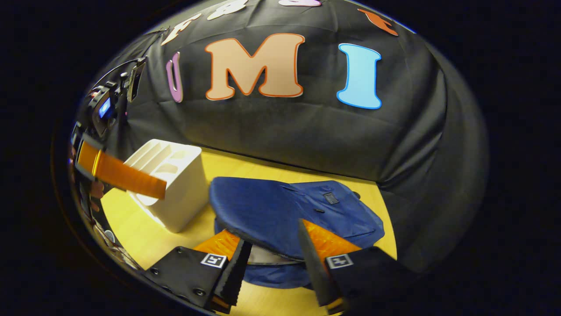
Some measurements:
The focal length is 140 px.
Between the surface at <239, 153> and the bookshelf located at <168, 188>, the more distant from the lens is the surface at <239, 153>.
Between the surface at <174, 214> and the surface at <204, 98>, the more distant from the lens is the surface at <204, 98>.
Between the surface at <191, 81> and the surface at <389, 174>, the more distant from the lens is the surface at <389, 174>.
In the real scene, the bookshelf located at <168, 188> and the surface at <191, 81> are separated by 53.9 cm, point to point.
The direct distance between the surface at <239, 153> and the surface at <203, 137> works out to 20.5 cm.
